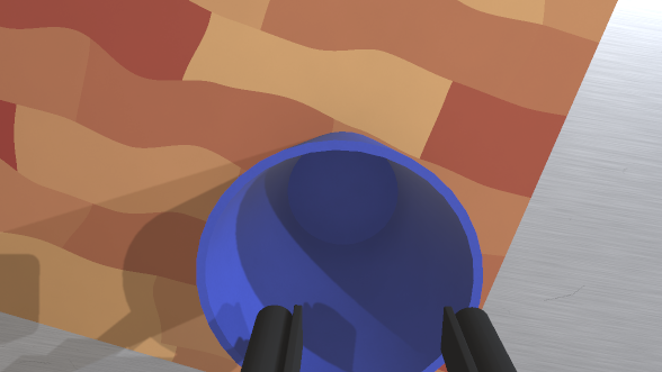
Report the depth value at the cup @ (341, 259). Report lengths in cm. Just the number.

25.3

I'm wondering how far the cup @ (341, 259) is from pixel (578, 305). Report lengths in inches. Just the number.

5.5

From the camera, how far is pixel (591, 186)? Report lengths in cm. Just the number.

25.8

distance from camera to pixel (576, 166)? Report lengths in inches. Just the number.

10.1

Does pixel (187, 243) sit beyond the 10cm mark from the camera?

Yes

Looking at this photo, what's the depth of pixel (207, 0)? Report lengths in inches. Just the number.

9.5

